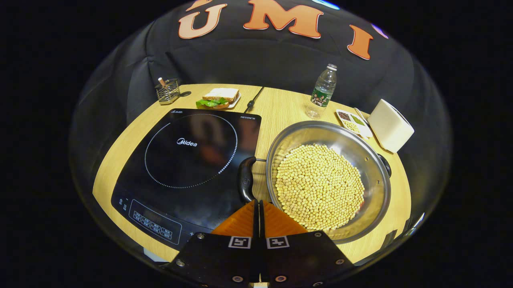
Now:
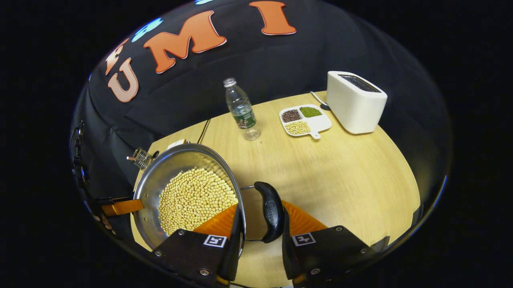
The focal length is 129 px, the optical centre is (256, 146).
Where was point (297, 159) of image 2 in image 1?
hidden
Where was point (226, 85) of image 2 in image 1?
[329, 66]
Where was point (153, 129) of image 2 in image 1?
[189, 73]
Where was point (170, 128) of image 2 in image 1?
[211, 81]
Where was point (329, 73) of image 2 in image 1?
[382, 100]
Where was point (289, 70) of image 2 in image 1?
[349, 84]
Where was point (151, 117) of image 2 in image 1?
[198, 62]
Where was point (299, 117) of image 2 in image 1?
[350, 119]
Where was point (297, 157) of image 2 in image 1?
hidden
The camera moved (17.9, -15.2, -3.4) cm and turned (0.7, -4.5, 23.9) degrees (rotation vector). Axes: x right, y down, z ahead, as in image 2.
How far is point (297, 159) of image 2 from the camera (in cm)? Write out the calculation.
In image 1: hidden, so can't triangulate
Depth ≈ 32.7 cm
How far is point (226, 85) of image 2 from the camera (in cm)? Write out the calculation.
In image 1: (329, 66)
Lens distortion: too large to triangulate
Depth ≈ 27.8 cm
